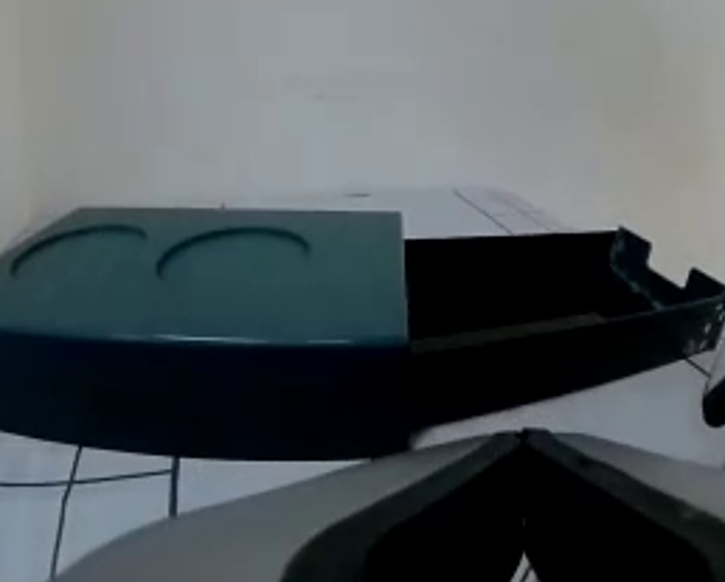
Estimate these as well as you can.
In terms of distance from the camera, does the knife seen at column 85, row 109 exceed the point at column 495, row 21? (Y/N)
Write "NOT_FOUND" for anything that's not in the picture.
NOT_FOUND

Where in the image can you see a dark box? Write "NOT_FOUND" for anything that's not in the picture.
column 170, row 327

